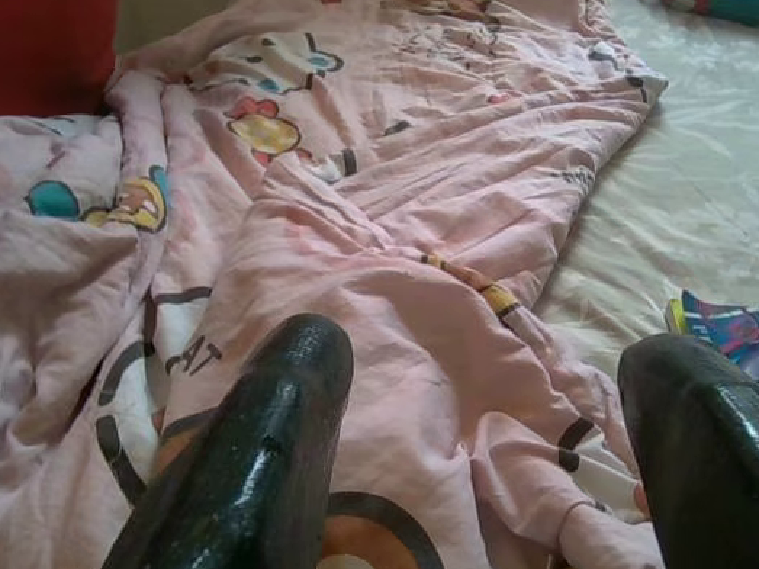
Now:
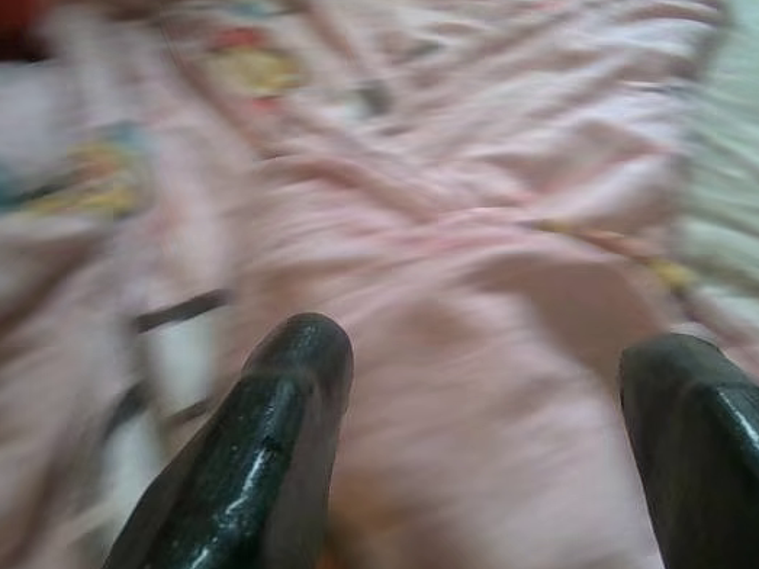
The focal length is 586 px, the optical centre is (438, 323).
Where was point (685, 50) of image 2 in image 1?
[591, 146]
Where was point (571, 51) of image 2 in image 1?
[501, 141]
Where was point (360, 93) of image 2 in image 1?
[339, 158]
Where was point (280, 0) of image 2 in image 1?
[295, 80]
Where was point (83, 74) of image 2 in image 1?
[135, 129]
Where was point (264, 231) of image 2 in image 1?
[241, 248]
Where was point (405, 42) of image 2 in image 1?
[385, 121]
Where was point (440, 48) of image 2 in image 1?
[409, 128]
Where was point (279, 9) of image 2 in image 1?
[292, 86]
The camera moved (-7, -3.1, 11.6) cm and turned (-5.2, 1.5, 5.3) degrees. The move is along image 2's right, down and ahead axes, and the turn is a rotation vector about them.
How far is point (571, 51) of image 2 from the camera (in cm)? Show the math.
In image 1: (501, 141)
Lens distortion: small
Corrected for the turn = (501, 141) rotated by (5.2, -1.5, -5.3) degrees = (467, 77)
Shift in x = 467 - 571 = -104 px
Pixels from centre = 467 - 438 = 29 px
Depth = (focal length * move right - pixels from centre * move ahead) / shift = (586 * (-7) - 29 * 11.6) / (-104) = (-4102 - 336.4) / (-104) = -4438.4 / (-104) = 42.7 cm
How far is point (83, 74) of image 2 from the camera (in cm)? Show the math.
In image 1: (135, 129)
Lens distortion: small
Corrected for the turn = (135, 129) rotated by (5.2, -1.5, -5.3) degrees = (85, 96)
Shift in y = 96 - 74 = 22 px
Pixels from centre = 96 - 323 = -227 px
Depth = (focal length * move down - pixels from centre * move ahead) / shift = (586 * (-3.1) - (-227) * 11.6) / 22 = (-1816.6 - (-2633.2)) / 22 = 816.6 / 22 = 37.1 cm
